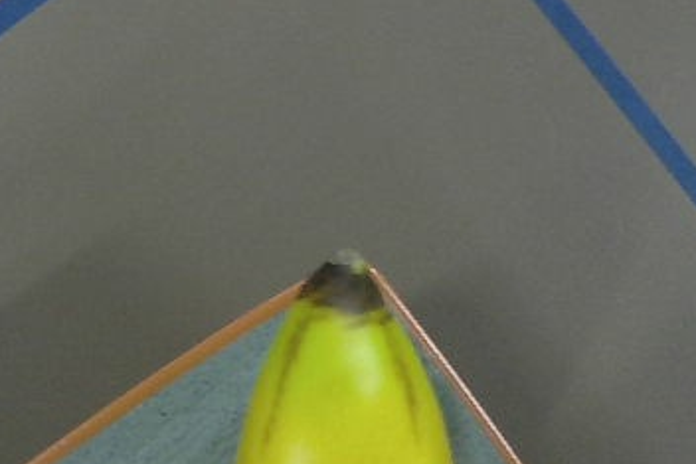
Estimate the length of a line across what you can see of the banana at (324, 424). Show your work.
True size ~ 3.7 cm
Endpoints: (244, 424), (443, 424)
Apparent size = 443 - 244 = 199 px
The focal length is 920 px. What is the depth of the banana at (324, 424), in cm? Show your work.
Depth = focal length * true size / apparent size = 920 * 3.7 / 199 = 17.1 cm
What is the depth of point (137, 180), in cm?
32.2
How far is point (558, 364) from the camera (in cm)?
33.8
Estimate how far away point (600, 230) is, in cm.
34.4
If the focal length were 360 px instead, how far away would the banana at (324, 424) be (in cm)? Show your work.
Depth = focal length * true size / apparent size = 360 * 3.7 / 199 = 6.7 cm
